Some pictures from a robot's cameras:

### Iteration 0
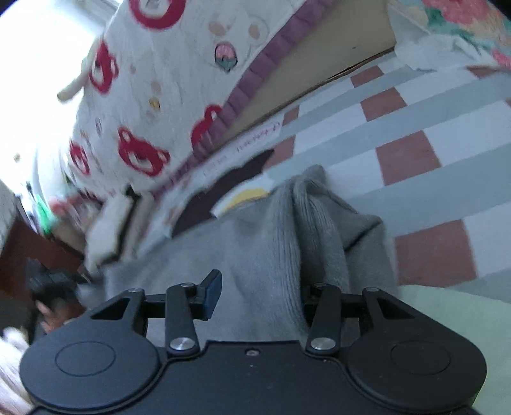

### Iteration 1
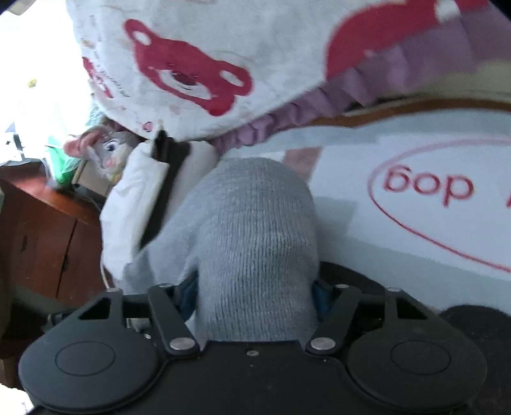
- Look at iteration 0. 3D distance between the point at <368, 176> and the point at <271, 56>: 38.4 centimetres
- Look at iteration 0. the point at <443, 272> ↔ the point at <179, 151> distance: 78.6 centimetres
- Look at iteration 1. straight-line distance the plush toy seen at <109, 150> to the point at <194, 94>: 51.0 centimetres
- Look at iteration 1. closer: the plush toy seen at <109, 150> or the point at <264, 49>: the point at <264, 49>
